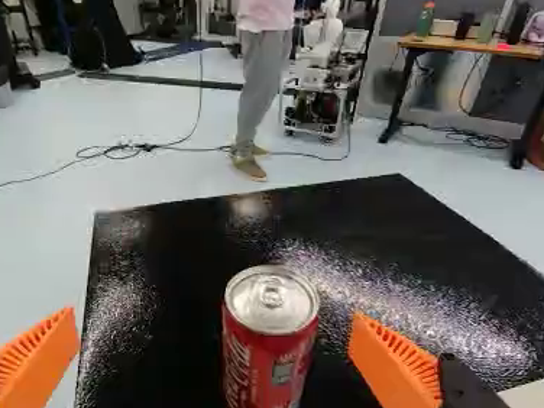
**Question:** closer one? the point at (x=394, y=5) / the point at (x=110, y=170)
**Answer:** The point at (x=110, y=170)

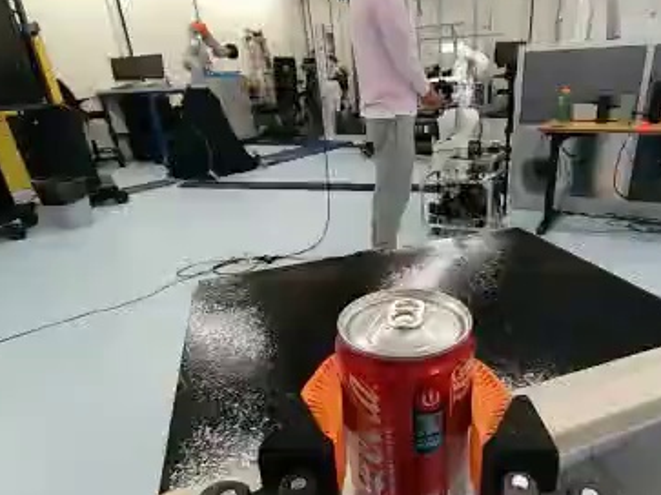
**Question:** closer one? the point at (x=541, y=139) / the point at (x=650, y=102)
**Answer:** The point at (x=650, y=102)

